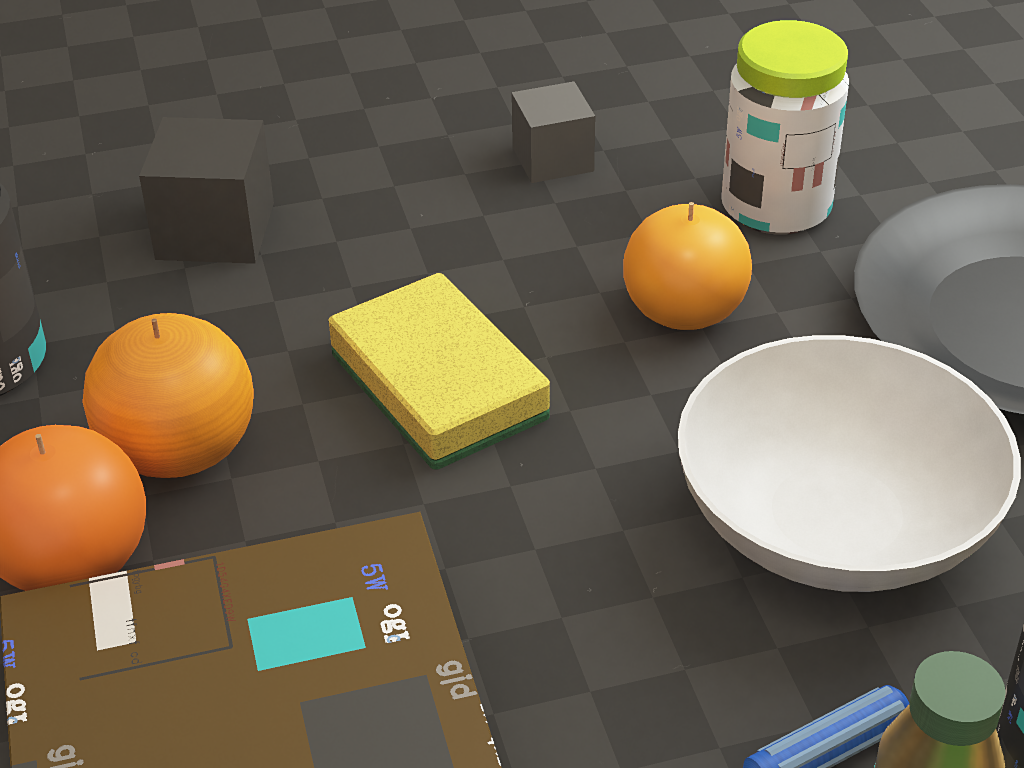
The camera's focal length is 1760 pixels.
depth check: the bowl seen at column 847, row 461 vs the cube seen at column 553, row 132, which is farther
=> the cube
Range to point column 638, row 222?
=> 100.8 cm
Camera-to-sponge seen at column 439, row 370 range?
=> 87.6 cm
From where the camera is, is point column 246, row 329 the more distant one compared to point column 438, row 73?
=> no
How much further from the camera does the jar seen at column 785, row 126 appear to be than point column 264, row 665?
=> 21.3 cm
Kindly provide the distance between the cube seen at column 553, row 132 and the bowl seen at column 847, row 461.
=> 28.3 cm
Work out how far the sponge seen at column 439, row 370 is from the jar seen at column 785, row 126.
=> 23.5 cm
